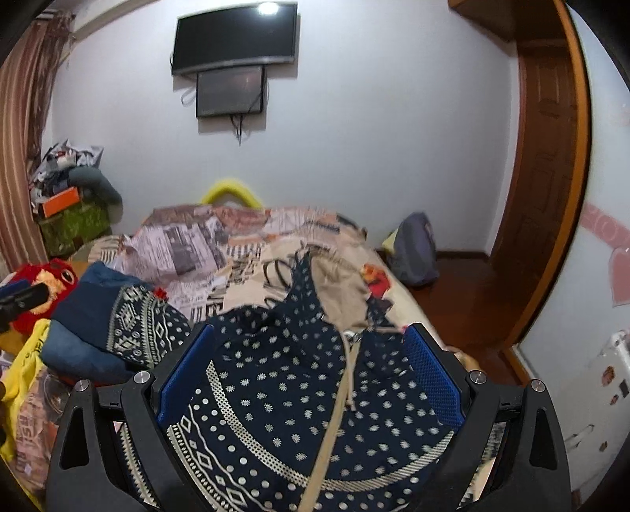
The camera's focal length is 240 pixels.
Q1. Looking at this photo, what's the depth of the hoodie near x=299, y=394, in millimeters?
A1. 293 mm.

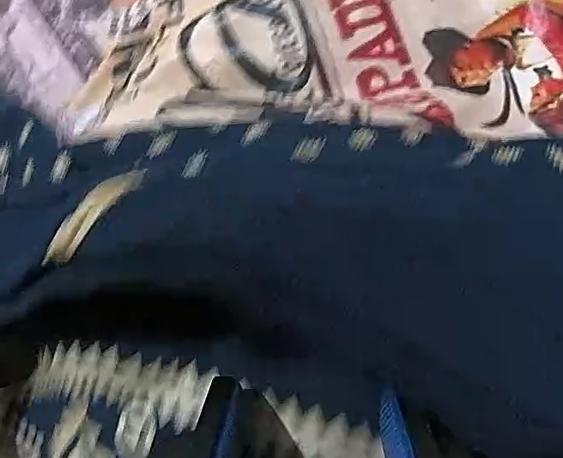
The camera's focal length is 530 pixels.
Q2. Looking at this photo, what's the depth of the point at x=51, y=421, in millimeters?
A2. 143 mm.

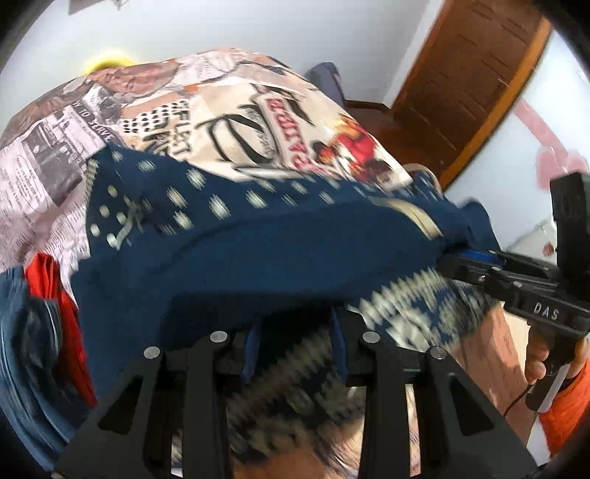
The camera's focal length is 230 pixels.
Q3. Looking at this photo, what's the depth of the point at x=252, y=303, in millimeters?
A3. 93 mm.

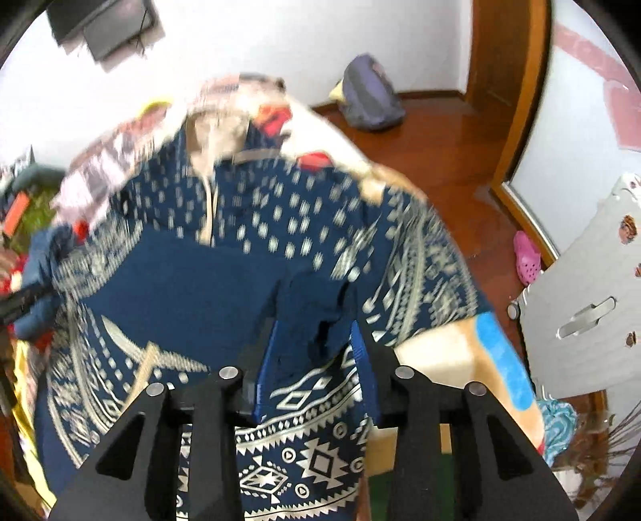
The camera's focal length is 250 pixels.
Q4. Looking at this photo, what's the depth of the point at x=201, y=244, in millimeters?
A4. 278 mm.

